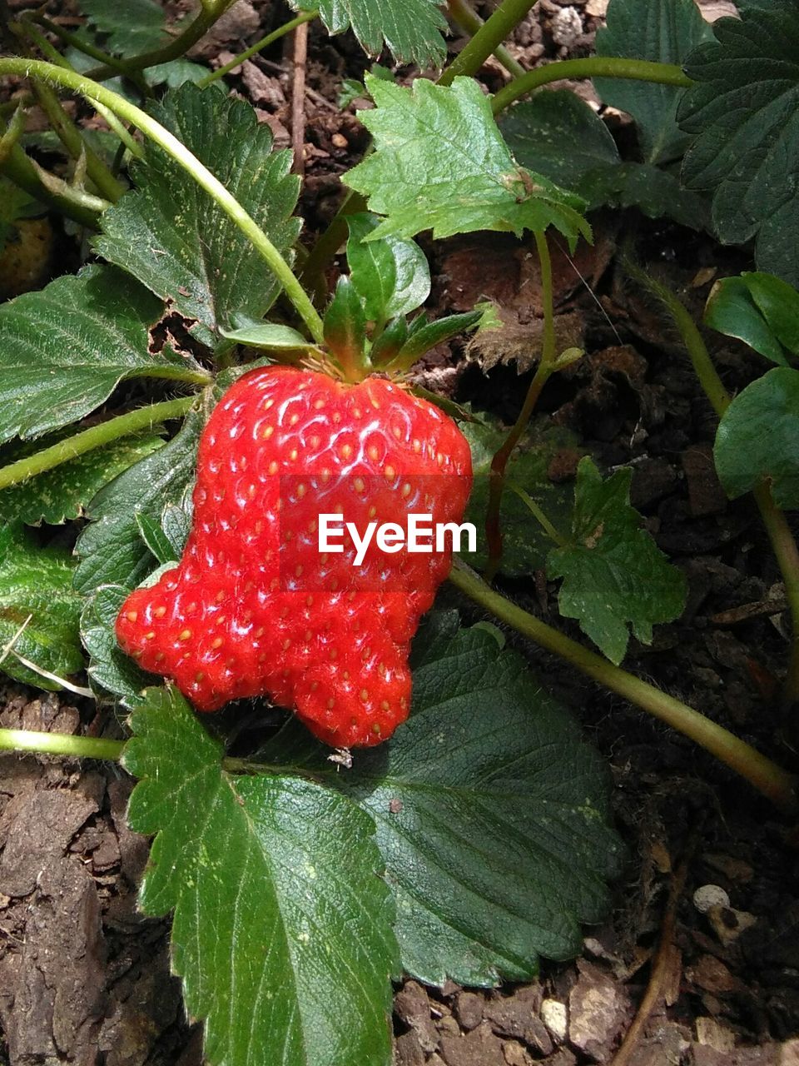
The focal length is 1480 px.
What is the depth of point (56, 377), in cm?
19.5
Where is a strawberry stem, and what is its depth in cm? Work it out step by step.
Pixel: (523, 415)
Endpoints: (485, 575), (546, 236)
Size in pixels = √((546 − 485)² + (575 − 236)²) = 344 px
Physical size ≈ 4.1 cm
Distance from the camera = focal length × physical size / size in pixels = 1480 × 4.1 / 344 = 17.6 cm
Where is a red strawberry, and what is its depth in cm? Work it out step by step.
Pixel: (280, 565)
Endpoints: (215, 709), (372, 380)
Size in pixels = √((372 − 215)² + (709 − 380)²) = 365 px
Physical size ≈ 4.1 cm
Distance from the camera = focal length × physical size / size in pixels = 1480 × 4.1 / 365 = 16.6 cm
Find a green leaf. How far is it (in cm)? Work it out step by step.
Pixel: (482, 813)
Endpoints: (430, 620), (526, 978)
Size in pixels = √((526 − 430)² + (978 − 620)²) = 371 px
Physical size ≈ 4.4 cm
Distance from the camera = focal length × physical size / size in pixels = 1480 × 4.4 / 371 = 17.6 cm
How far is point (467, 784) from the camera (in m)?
0.18
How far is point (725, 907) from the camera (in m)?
0.18
